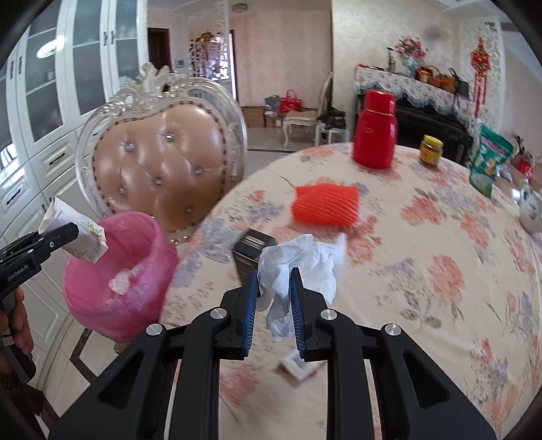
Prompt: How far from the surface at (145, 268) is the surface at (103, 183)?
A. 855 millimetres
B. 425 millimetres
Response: B

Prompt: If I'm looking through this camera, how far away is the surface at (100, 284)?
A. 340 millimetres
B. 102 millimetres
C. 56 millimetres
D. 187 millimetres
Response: A

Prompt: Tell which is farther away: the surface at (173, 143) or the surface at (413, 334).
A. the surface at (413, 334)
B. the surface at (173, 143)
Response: B

